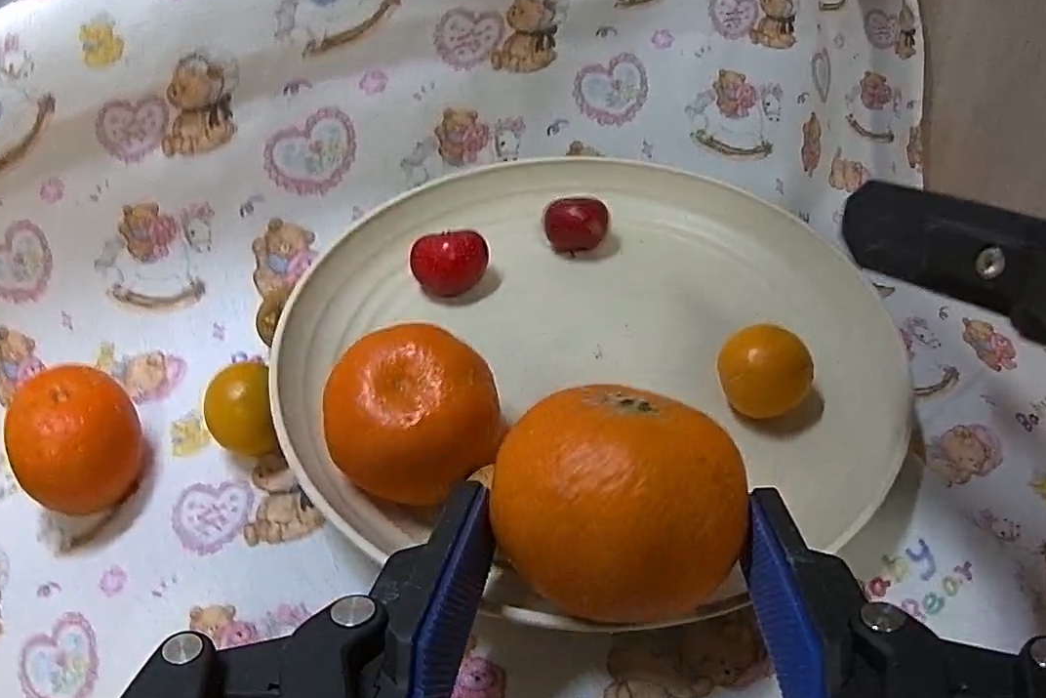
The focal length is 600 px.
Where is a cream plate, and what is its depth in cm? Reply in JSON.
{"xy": [663, 318], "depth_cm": 21.2}
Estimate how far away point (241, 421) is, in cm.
14.8
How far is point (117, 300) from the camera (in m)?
0.175
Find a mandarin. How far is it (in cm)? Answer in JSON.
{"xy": [409, 411], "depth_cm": 13.2}
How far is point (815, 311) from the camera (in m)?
0.210
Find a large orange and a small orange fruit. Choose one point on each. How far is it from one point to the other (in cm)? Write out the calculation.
Large orange: at (619, 504), depth: about 9.7 cm
Small orange fruit: at (765, 372), depth: about 16.8 cm
Offset in the image plane: about 4.7 cm
Depth offset = 16.8 - 9.7 = 7.1 cm
Total distance = sqrt(offset in the image plane^2 + depth offset^2) = sqrt(4.7^2 + 7.1^2) = 8.5 cm
